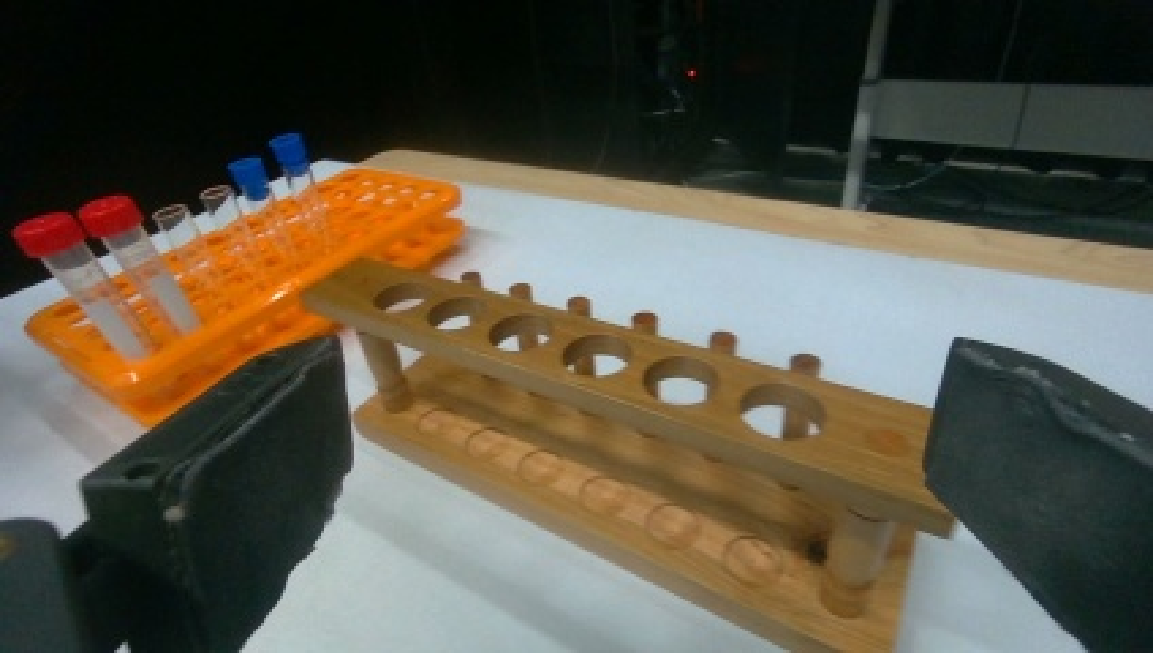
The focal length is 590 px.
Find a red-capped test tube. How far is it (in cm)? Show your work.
Position in the image: (50, 235)
Opposite edges: (36, 219), (141, 358)
Size in pixels = sqrt((141 - 36)**2 + (358 - 219)**2) = 174 px
Real size ~ 7.4 cm
Distance = focal length * real size / size in pixels = 590 * 7.4 / 174 = 25.1 cm
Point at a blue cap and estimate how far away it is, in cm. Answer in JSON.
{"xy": [246, 170], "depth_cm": 30.9}
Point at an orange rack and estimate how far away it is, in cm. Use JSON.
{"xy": [390, 221], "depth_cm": 39.3}
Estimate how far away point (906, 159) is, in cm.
194.6
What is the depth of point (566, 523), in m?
0.226
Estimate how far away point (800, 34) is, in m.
1.485
